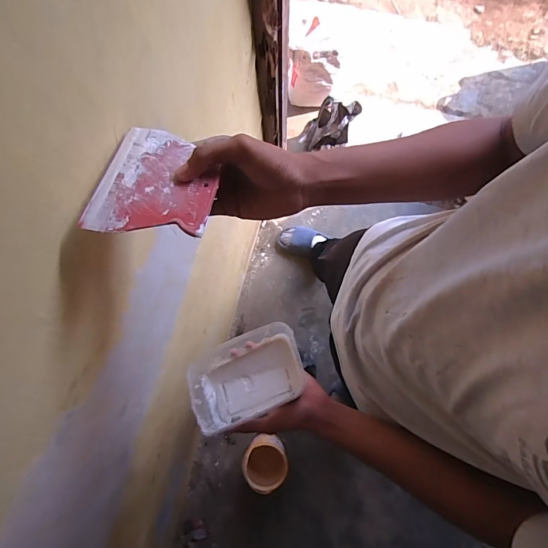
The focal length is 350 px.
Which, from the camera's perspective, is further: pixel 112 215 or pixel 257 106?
pixel 257 106

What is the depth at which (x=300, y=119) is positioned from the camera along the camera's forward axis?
155.8cm

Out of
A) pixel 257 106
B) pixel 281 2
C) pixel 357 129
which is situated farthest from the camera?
pixel 357 129

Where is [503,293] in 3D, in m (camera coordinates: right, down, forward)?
(0.162, 0.014, 0.248)

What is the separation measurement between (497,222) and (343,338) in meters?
0.258

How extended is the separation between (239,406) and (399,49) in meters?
1.685

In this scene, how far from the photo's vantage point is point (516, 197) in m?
0.255

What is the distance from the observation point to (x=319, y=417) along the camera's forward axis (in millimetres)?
483

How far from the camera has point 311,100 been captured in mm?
1548

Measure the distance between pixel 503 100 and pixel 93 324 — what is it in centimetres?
183.1

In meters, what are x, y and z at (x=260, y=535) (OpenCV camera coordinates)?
(-0.048, 0.948, 1.271)

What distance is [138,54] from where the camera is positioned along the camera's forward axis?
1.116ft

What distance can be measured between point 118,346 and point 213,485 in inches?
42.39

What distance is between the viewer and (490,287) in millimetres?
259

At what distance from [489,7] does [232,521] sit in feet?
8.048

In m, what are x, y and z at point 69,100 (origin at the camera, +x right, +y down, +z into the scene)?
(-0.156, -0.133, 0.269)

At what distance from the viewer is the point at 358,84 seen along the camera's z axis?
5.094ft

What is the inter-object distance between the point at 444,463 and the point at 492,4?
81.95 inches

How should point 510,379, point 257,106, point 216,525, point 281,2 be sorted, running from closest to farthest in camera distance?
point 510,379 < point 281,2 < point 257,106 < point 216,525

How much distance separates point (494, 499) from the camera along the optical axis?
1.212 ft

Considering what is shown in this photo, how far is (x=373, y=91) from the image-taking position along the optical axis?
61.74 inches

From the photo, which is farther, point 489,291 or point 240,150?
point 240,150

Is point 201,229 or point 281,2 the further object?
point 281,2
